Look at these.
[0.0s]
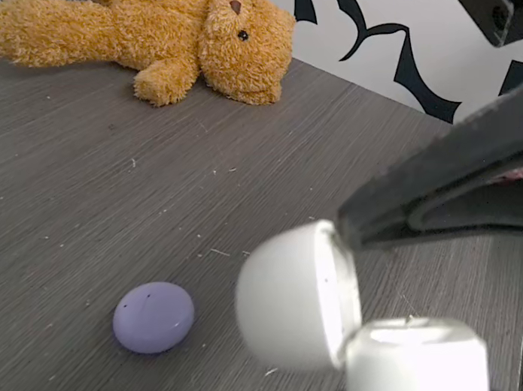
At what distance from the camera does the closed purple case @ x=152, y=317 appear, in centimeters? about 38.0 cm
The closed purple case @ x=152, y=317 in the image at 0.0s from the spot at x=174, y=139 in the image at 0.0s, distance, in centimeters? about 23.1 cm
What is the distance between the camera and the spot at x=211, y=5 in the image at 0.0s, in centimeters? about 60.8 cm
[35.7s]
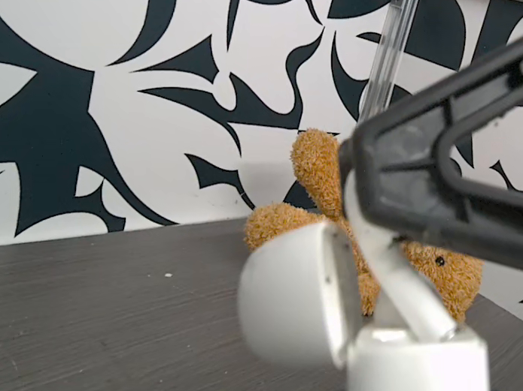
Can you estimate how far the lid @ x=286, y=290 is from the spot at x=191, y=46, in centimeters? about 66.2 cm
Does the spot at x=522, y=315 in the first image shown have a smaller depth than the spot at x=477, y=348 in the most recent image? no
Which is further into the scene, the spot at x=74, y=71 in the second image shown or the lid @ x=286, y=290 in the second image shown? the spot at x=74, y=71 in the second image shown
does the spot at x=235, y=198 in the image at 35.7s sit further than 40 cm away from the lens yes
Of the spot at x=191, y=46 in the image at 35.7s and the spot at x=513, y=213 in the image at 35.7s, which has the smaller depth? the spot at x=513, y=213 in the image at 35.7s
